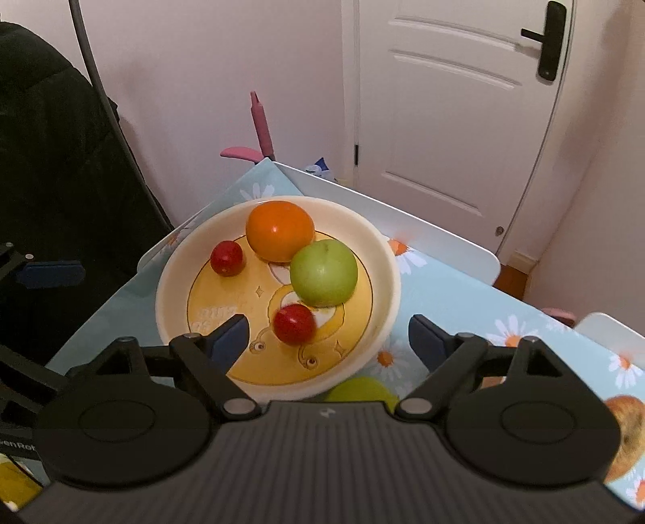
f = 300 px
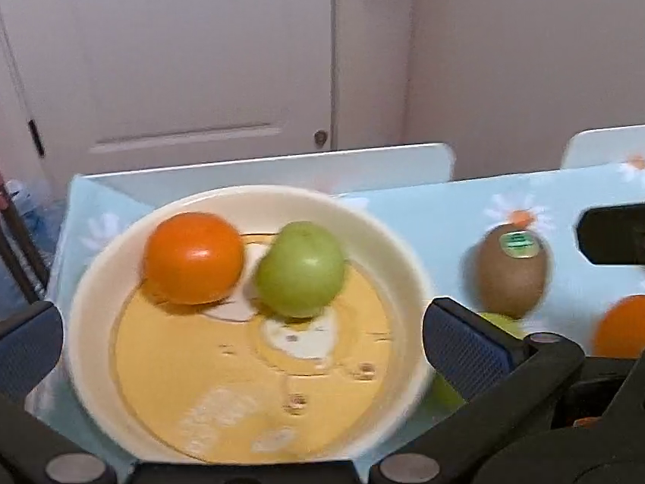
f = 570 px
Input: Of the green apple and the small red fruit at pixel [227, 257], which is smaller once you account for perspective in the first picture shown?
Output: the small red fruit
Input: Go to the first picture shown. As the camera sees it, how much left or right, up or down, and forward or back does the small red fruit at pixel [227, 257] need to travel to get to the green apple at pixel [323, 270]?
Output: 8.5 centimeters right; 0.7 centimeters down; 4.0 centimeters back
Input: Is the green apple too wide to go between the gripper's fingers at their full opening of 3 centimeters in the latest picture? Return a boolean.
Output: true
